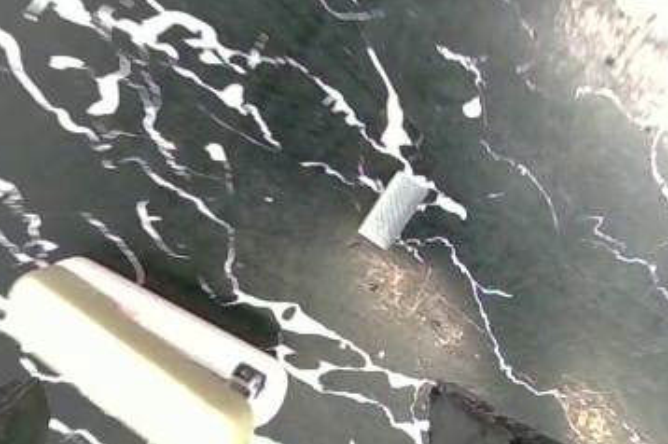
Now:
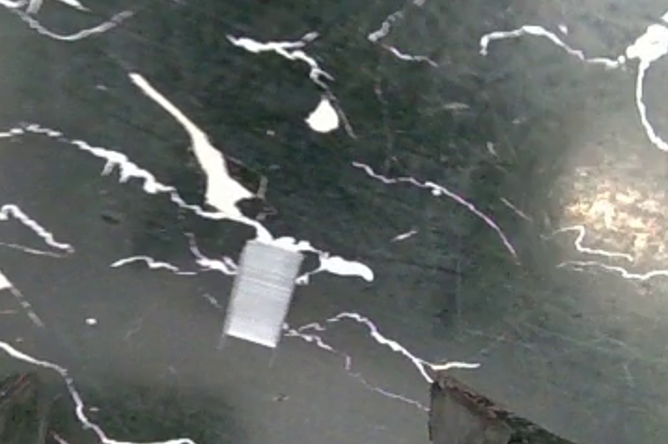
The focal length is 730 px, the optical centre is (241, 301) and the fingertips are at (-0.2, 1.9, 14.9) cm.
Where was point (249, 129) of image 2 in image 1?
[426, 102]
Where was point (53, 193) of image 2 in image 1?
[285, 106]
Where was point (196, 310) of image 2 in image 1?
[344, 210]
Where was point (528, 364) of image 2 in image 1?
[543, 303]
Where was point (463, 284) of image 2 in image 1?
[519, 236]
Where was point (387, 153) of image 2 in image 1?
[502, 140]
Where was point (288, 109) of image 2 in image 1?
[454, 96]
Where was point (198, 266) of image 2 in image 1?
[358, 180]
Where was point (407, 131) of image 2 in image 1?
[519, 130]
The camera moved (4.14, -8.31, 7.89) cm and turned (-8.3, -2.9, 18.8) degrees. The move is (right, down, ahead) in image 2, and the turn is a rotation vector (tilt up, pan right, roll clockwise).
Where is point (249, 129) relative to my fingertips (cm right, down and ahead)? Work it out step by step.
Match in image 1: (426, 102)
Lens distortion: small
Corrected for the turn = (426, 102) rotated by (8.3, 2.9, -18.8) degrees = (380, -79)
Disparity in y = -79 - 129 = -208 px
Pixels from centre = -79 - 301 = -380 px
Depth = (focal length · move down - pixels from centre · move ahead) / disparity = (730 · (-8.31) - (-380) · 7.89) / (-208) = (-6066.3 - (-2998.2)) / (-208) = -3068.1 / (-208) = 14.8 cm
Right of the camera = (x - centre x) · depth / focal length = (249 - 241) · 14.8 / 730 = 0.2 cm
Down from the camera = (y - centre y) · depth / focal length = (129 - 301) · 14.8 / 730 = -3.5 cm
From the fingertips = (right, down, depth) - fingertips = (0.2, -3.5, 14.8) - (-0.2, 1.9, 14.9) = (0.4, -5.4, -0.1) cm
Would the fingertips close on that exact spot? no
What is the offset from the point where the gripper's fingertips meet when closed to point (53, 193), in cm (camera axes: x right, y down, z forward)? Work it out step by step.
Match in image 1: (285, 106)
Lens distortion: small
Corrected for the turn = (285, 106) rotated by (8.3, 2.9, -18.8) degrees = (238, -22)
Disparity in y = -22 - 193 = -215 px
Pixels from centre = -22 - 301 = -323 px
Depth = (focal length · move down - pixels from centre · move ahead) / disparity = (730 · (-8.31) - (-323) · 7.89) / (-215) = (-6066.3 - (-2548.47)) / (-215) = -3517.83 / (-215) = 16.4 cm
Right of the camera = (x - centre x) · depth / focal length = (53 - 241) · 16.4 / 730 = -4.2 cm
Down from the camera = (y - centre y) · depth / focal length = (193 - 301) · 16.4 / 730 = -2.4 cm
From the fingertips = (right, down, depth) - fingertips = (-4.2, -2.4, 16.4) - (-0.2, 1.9, 14.9) = (-4.0, -4.3, 1.5) cm
Would the fingertips close on that exact spot? no
